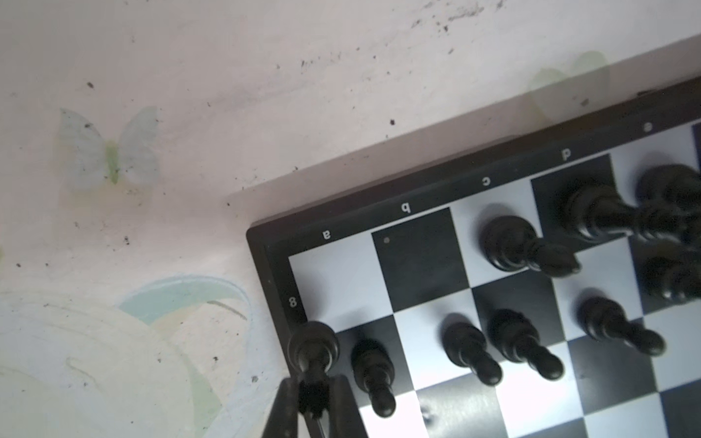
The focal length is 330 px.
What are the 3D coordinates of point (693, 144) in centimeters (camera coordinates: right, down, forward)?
(12.9, -2.6, 14.0)

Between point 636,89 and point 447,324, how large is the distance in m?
0.122

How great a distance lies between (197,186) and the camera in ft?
0.443

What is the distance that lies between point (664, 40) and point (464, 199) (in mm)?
109

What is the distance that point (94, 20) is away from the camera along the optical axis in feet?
0.400

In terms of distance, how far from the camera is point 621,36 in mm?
149

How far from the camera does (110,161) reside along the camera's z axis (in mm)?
129

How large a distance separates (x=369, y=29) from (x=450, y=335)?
0.390 feet

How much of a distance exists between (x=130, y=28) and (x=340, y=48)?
0.086 meters

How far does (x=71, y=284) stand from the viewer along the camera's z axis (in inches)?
5.24

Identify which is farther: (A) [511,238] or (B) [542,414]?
(B) [542,414]

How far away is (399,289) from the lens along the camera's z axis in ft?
0.438

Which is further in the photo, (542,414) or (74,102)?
(542,414)

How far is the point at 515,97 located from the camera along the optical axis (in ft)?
0.482

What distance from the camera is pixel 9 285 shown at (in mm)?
130

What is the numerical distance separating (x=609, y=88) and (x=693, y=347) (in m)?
0.104

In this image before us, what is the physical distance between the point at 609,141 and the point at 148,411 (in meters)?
0.218

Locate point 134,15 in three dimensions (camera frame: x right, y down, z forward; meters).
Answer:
(-0.088, -0.077, 0.124)

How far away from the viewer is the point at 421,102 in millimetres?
142

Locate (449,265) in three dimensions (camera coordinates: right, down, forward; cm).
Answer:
(3.8, 1.7, 13.5)
